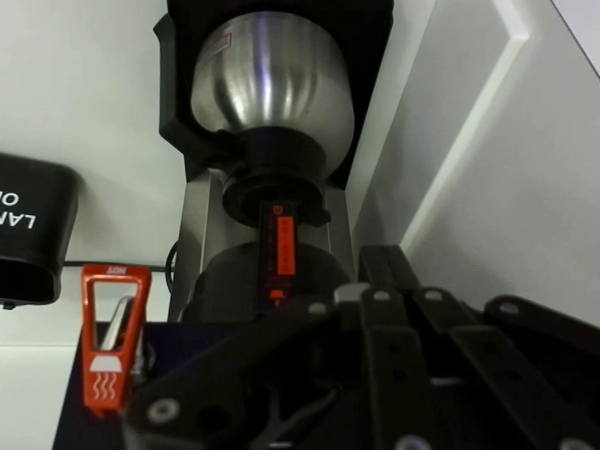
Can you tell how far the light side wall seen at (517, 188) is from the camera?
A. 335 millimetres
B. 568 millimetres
A

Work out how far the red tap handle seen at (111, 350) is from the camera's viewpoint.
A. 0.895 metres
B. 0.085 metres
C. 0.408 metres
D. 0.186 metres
D

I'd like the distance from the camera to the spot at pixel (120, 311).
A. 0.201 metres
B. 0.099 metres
A

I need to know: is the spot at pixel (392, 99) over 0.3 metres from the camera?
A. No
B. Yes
B

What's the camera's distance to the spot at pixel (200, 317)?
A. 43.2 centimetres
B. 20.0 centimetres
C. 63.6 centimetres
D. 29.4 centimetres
D

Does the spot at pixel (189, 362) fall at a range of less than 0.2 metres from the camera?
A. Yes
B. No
A

